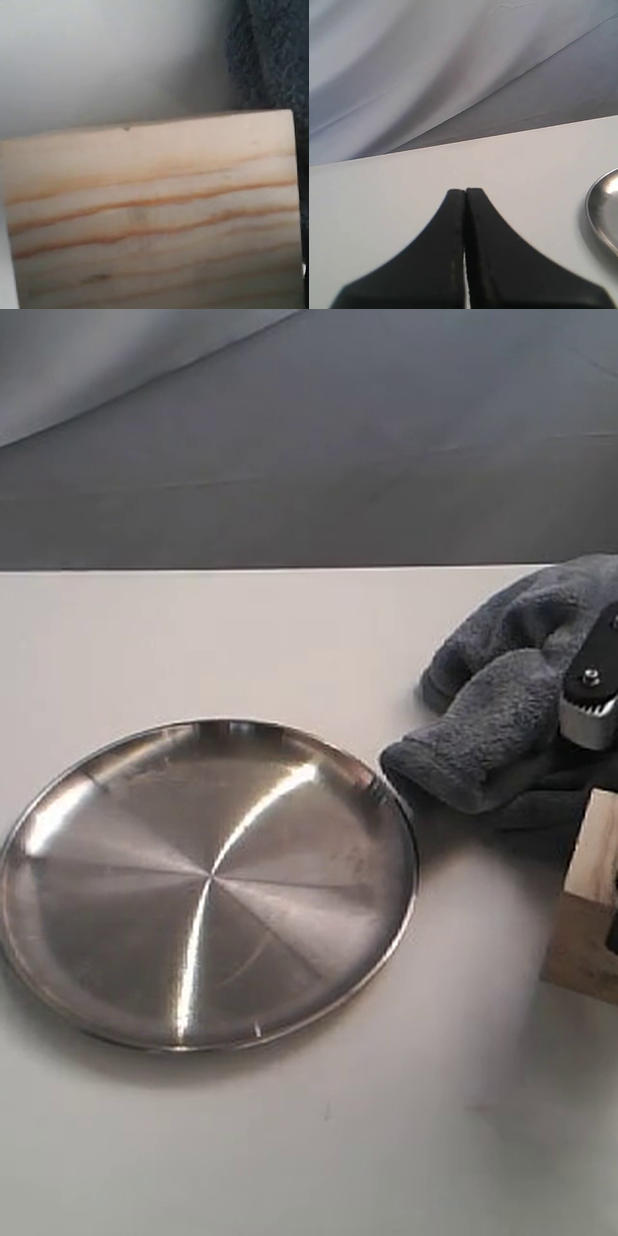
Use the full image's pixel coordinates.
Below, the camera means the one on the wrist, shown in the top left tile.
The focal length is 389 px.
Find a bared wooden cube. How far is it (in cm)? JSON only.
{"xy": [149, 238], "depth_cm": 10.4}
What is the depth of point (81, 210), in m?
0.102
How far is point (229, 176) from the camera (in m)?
0.103
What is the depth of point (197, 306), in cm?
10.7
